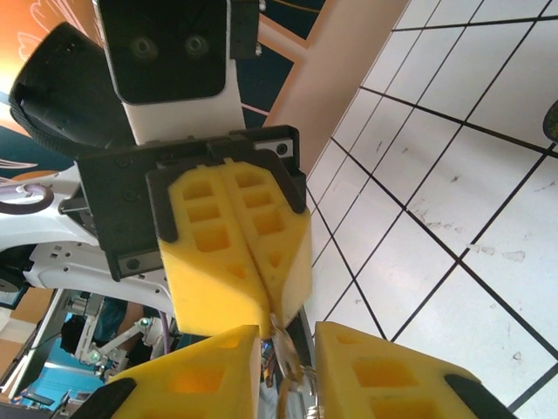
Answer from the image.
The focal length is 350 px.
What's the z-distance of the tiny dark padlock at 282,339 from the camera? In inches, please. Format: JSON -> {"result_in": 3.8}
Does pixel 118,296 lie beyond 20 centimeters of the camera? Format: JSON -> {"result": true}
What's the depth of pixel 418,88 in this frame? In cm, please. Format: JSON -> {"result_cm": 43.0}
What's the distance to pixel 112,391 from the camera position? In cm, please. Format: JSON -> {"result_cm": 6.1}
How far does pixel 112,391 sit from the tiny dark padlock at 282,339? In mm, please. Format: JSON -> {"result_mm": 48}
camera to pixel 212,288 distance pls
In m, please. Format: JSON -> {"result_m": 0.097}
